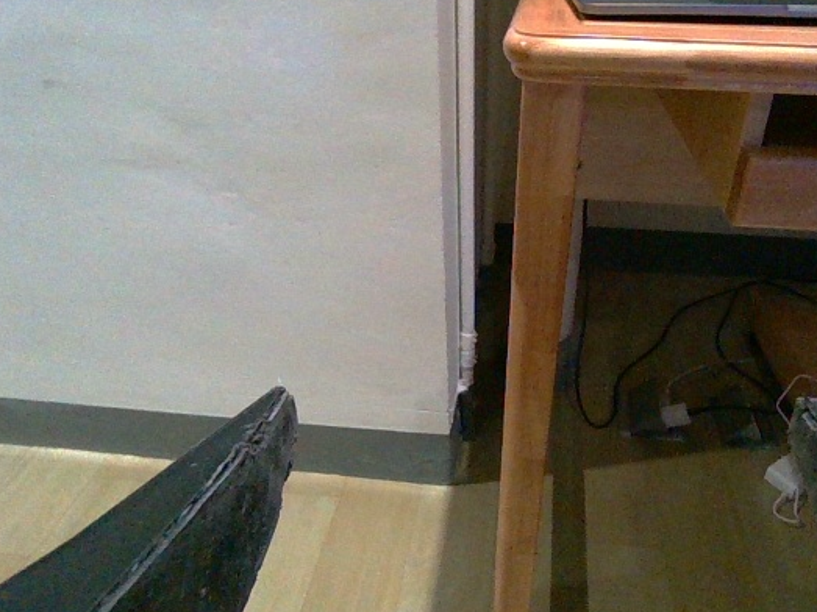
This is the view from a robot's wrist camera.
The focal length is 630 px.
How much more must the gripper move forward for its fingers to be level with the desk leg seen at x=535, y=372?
About 30.8cm, forward only.

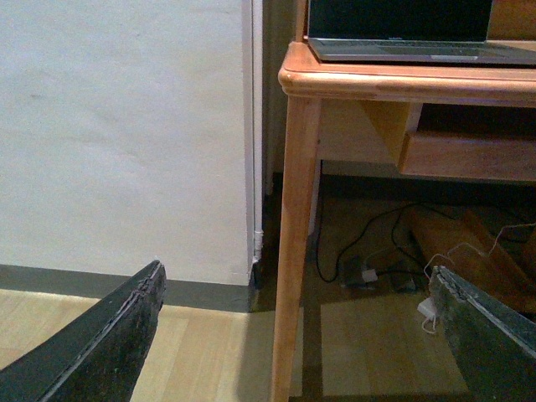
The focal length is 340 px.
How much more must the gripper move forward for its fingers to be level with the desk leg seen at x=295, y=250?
About 30.7cm, forward only.

